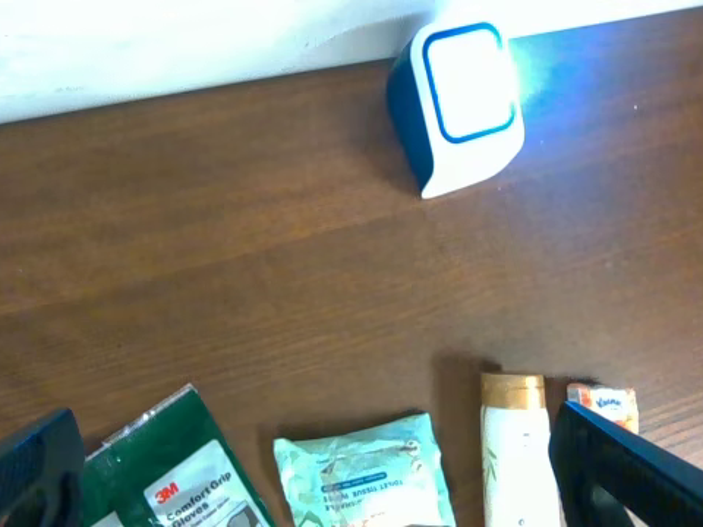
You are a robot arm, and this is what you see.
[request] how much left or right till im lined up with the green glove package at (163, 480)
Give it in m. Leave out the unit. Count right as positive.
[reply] -0.110
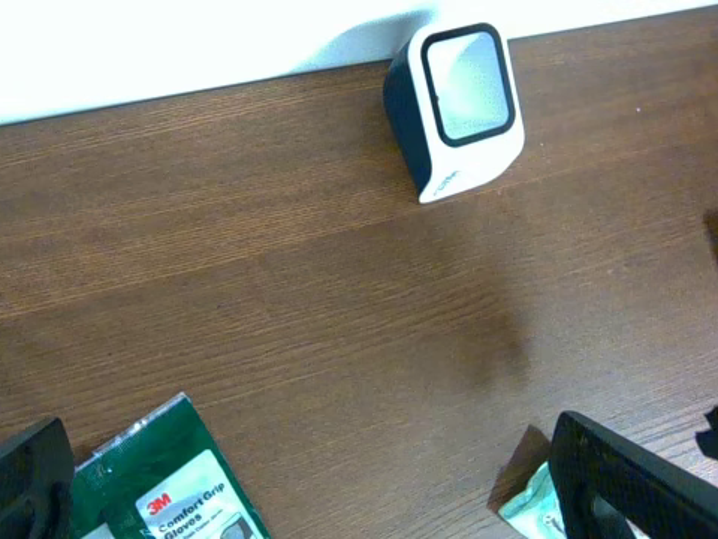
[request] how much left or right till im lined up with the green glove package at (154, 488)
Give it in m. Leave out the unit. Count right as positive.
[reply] -0.110
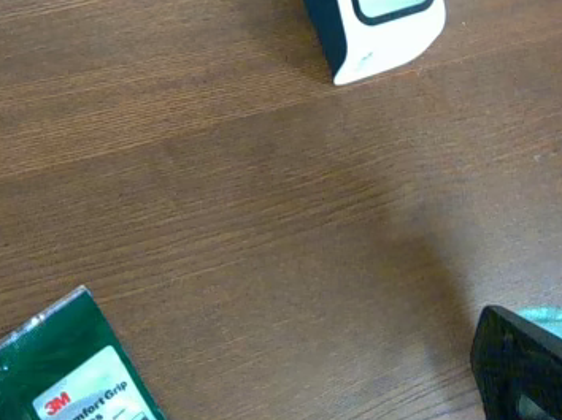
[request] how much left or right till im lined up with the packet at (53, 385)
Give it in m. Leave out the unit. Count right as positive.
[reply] -0.111
